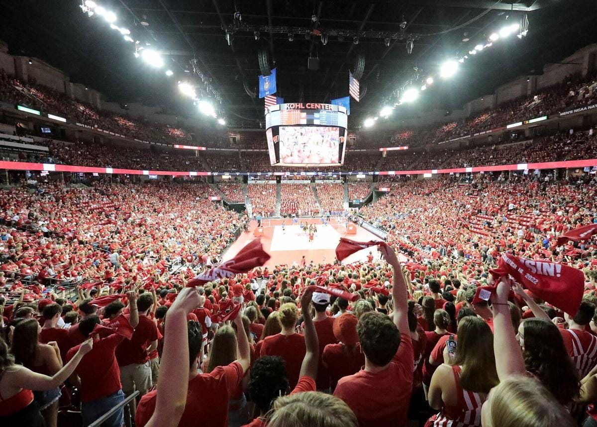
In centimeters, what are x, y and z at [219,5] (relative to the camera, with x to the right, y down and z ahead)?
(-421, -1101, 1500)

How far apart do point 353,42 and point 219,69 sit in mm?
12791

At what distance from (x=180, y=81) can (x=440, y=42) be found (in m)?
20.3

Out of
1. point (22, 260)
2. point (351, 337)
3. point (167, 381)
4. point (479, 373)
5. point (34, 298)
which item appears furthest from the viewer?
point (22, 260)

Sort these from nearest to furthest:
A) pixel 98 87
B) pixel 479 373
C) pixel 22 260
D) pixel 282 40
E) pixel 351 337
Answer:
pixel 479 373, pixel 351 337, pixel 22 260, pixel 282 40, pixel 98 87

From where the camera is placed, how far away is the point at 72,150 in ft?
88.7

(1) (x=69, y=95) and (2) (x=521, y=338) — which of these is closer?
(2) (x=521, y=338)

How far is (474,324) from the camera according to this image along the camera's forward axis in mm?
2268

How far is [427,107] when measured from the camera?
46938mm

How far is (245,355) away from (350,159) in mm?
54497

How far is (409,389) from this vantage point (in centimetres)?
206

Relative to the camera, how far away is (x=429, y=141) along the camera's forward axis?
44.5 meters

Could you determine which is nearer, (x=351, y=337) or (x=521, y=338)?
(x=521, y=338)

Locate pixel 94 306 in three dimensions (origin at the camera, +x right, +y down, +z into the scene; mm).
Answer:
(-3117, 1416, 4316)

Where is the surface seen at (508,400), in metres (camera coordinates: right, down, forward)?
(0.88, 0.78, 1.18)

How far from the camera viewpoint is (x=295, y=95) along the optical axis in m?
33.1

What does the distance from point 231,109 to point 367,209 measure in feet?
77.6

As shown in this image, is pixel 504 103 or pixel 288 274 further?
pixel 504 103

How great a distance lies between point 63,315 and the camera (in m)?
6.54

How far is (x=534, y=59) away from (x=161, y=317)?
32.8m

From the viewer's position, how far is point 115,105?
124ft

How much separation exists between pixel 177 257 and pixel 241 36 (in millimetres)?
14888

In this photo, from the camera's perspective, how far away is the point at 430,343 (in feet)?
12.4
